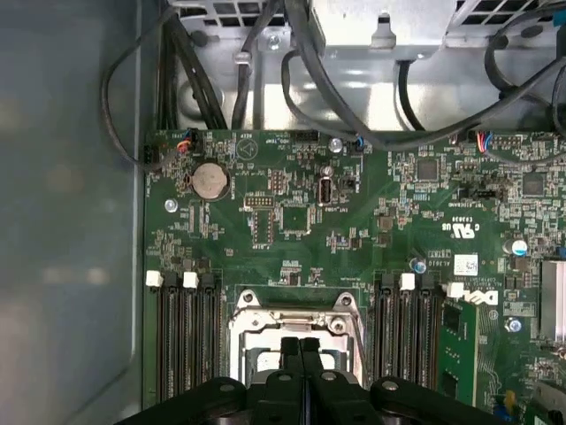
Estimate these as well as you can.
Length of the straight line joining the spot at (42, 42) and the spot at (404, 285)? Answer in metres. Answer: About 0.187 metres
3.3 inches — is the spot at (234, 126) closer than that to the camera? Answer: No
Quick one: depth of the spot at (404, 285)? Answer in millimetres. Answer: About 179 millimetres
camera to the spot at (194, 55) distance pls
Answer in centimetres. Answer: About 21.0 centimetres
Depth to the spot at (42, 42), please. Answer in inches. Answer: About 4.9 inches
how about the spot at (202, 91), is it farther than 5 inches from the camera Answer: Yes
